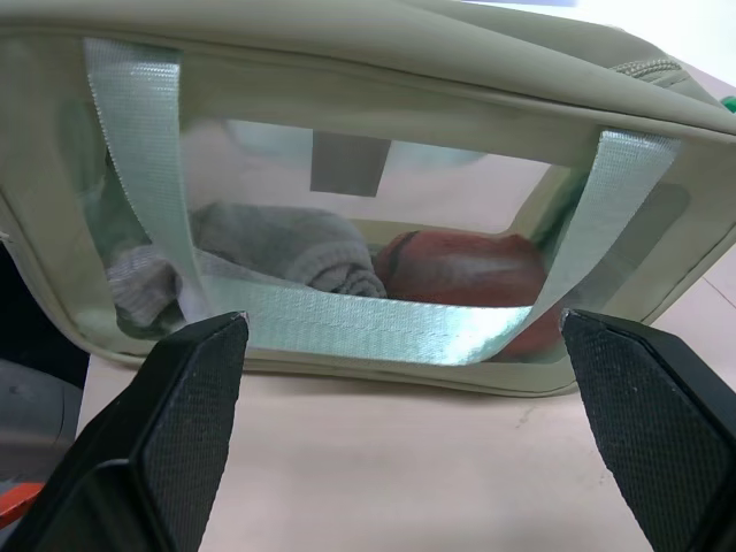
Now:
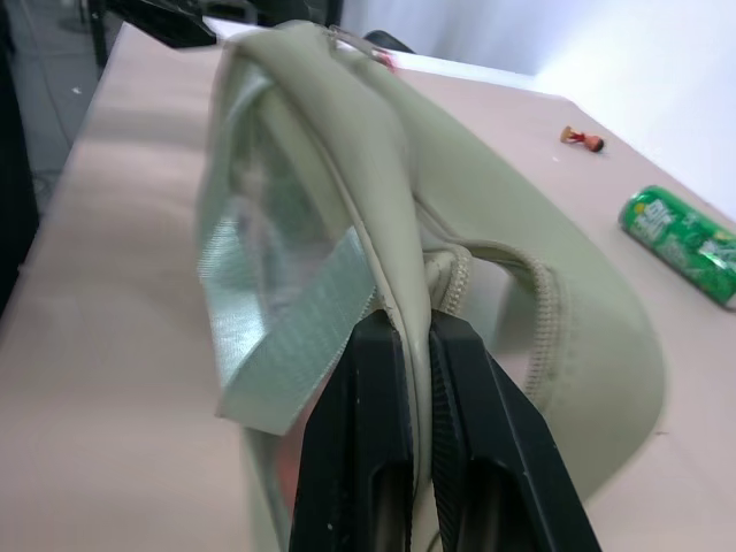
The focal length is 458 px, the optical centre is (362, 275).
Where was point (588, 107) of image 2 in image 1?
[639, 31]
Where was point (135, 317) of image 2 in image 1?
hidden
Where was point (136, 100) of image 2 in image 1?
hidden
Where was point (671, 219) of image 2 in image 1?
out of view
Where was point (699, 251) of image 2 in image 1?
out of view
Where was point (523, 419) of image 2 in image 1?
on the gripper
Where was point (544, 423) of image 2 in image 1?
on the gripper
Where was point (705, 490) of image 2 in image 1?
out of view
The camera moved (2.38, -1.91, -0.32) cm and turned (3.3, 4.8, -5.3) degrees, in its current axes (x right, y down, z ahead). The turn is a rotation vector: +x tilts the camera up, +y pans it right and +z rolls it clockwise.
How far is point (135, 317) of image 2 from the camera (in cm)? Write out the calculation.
Match in image 1: hidden, so can't triangulate
Depth by eye ~ 26.3 cm
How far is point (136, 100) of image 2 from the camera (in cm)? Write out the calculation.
Match in image 1: hidden, so can't triangulate
Depth by eye ~ 45.8 cm
